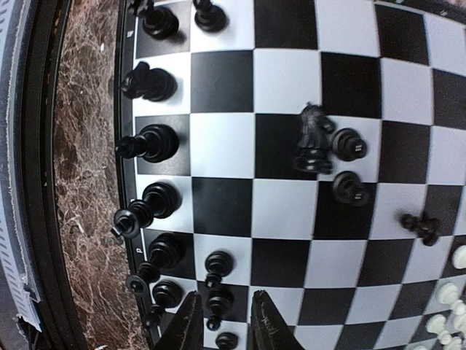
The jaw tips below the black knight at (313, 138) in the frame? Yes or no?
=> yes
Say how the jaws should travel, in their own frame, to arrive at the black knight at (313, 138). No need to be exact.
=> right by 4 cm; up by 6 cm; forward by 4 cm
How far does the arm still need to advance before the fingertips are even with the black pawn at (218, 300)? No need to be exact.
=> 3 cm
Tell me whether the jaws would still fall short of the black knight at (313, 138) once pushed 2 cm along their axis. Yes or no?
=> yes
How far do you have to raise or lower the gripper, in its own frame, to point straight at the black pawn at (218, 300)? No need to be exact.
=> down by 4 cm
